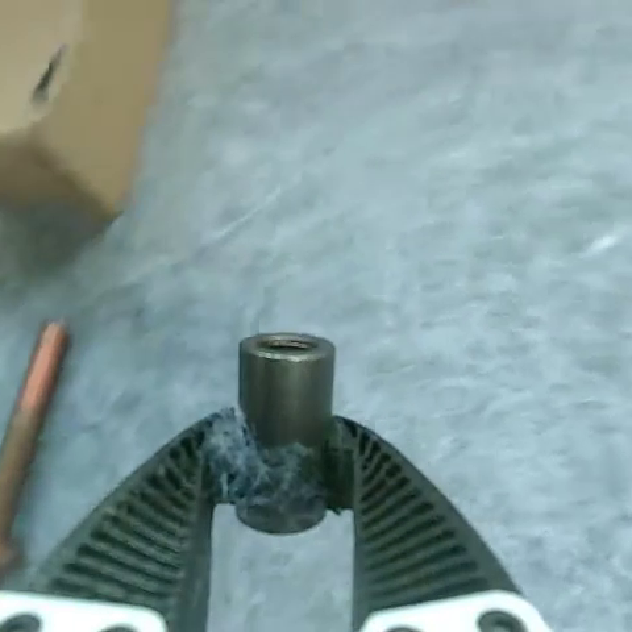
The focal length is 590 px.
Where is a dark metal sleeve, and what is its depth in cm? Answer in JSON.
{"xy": [286, 393], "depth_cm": 10.5}
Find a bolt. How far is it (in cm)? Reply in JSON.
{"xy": [13, 454], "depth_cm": 17.3}
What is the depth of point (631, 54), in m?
0.18
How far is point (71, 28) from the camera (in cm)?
15.1
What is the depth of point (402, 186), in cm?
18.0
